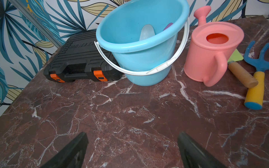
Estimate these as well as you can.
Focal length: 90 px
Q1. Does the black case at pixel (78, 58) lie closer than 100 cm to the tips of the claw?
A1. Yes.

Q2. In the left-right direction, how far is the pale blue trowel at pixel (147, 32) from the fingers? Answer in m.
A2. 0.05 m right.

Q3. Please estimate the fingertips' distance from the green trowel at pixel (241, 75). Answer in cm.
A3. 32 cm.

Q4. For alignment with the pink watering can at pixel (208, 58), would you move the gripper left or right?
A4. Right.

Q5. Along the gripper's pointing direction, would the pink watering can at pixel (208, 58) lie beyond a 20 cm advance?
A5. No.

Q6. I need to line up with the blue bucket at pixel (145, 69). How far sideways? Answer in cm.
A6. 3 cm right.

